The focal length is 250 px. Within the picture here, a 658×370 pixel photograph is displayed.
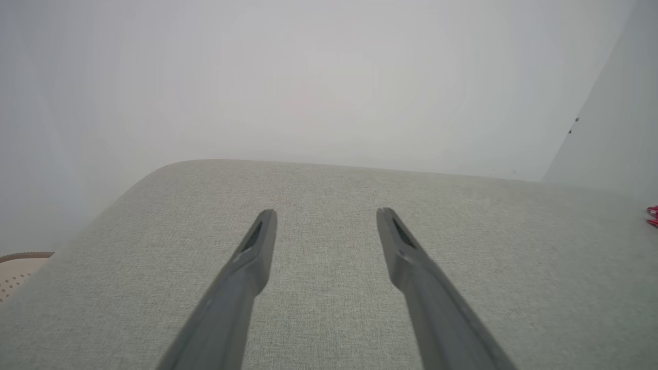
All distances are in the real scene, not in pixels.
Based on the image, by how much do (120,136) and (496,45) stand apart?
906 mm

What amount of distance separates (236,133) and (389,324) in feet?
1.805

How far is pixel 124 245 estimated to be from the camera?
0.263 m

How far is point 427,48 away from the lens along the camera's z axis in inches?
21.45

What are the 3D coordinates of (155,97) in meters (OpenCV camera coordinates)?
(-0.387, -0.178, 0.562)

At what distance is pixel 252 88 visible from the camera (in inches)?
22.61

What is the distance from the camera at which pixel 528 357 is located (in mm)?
189

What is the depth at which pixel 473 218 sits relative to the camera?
1.037 ft

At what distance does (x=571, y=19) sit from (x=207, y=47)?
0.799 metres

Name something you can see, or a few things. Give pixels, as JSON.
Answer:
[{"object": "garment", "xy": [653, 216]}]

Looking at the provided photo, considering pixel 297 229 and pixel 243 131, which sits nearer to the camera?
pixel 297 229

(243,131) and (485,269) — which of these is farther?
(243,131)

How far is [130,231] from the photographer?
282 millimetres

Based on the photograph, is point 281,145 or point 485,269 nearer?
point 485,269

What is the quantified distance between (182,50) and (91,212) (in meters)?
0.558

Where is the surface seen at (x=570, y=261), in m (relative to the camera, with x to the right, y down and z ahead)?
(0.272, 0.096, 0.266)

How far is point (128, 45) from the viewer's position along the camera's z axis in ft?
1.648

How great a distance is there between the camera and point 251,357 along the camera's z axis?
0.182m
